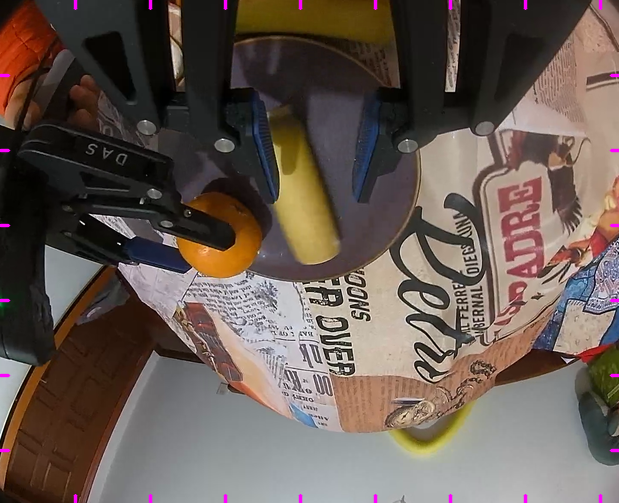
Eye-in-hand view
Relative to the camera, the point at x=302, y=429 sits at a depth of 1176 mm.
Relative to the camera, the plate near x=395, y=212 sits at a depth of 175 mm.
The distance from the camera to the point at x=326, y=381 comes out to 390 mm.
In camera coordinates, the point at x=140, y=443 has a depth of 1242 mm.
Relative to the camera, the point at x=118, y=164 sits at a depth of 84 mm.
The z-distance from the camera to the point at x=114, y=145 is 83 mm.
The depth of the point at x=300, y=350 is 367 mm.
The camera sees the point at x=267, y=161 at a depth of 93 mm.
